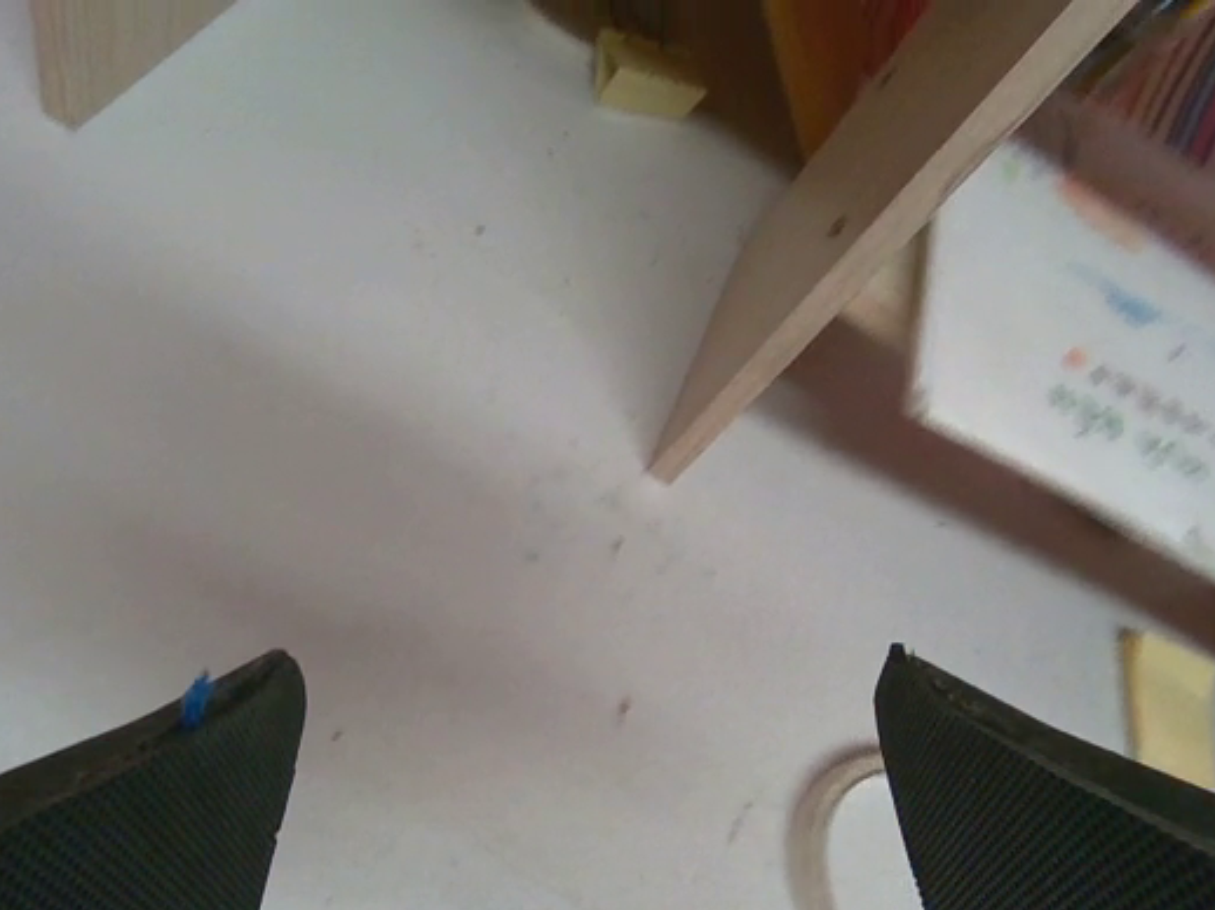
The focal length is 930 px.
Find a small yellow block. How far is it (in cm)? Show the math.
Pixel: (636, 76)
Endpoints: (597, 63), (703, 95)
Apparent size = sqrt((703 - 597)**2 + (95 - 63)**2) = 111 px
Real size ~ 5.4 cm
Distance = focal length * real size / apparent size = 930 * 5.4 / 111 = 45.2 cm
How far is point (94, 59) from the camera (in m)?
0.32
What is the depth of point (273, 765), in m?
0.14
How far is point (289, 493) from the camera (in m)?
0.30
